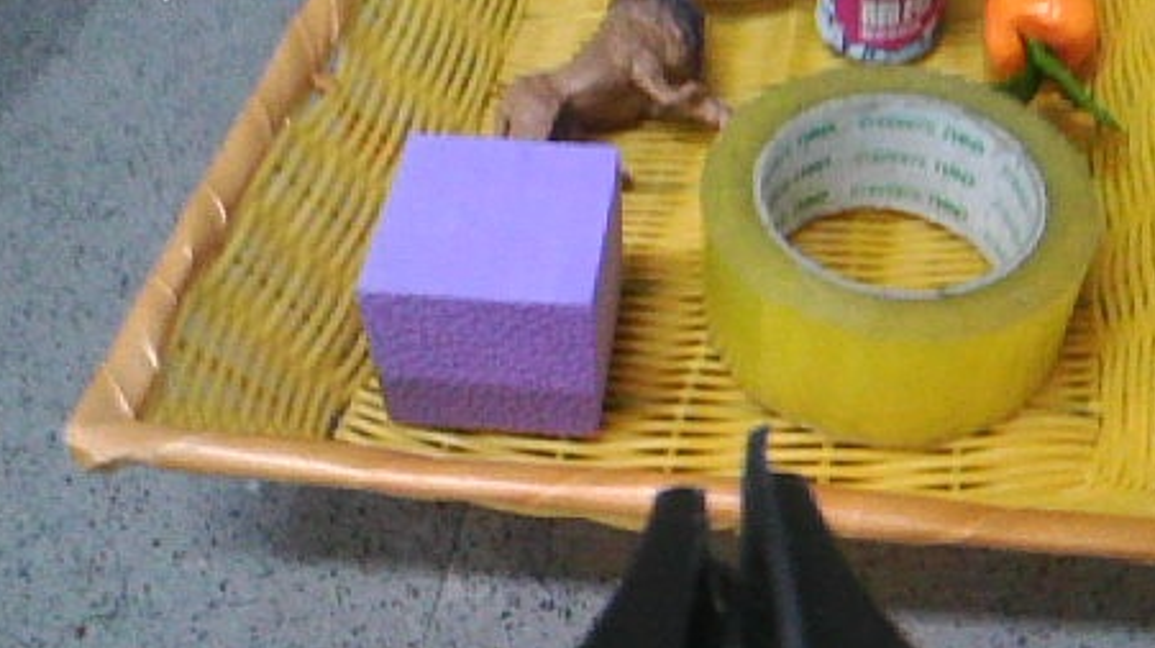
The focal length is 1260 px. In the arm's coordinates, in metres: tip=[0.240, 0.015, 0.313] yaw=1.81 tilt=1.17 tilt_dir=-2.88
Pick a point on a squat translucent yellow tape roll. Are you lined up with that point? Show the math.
Squat translucent yellow tape roll: pixel (905, 252)
Spot straight below the gripper: below the picture
Error right in the picture: about 0.046 m
Error up in the picture: about 0.224 m
Picture right, in the arm's axes = (cos(yaw), sin(yaw)) = (cos(1.81), sin(1.81)) = (-0.237, 0.972)
Picture up, in the arm's axes = (-sin(yaw), cos(yaw)) = (-0.972, -0.237)
Move = error right * picture right + error up * picture up = 0.046 * (-0.237, 0.972) + 0.224 * (-0.972, -0.237) = (-0.229, -0.008) m
New position = tip + move = (0.240, 0.015) + (-0.229, -0.008) = (0.011, 0.007) m
Length of the move = sqrt((-0.229)^2 + (-0.008)^2) = 0.229 m
Lined up (within 0.02 m)? 0.229 >= 0.02, so no
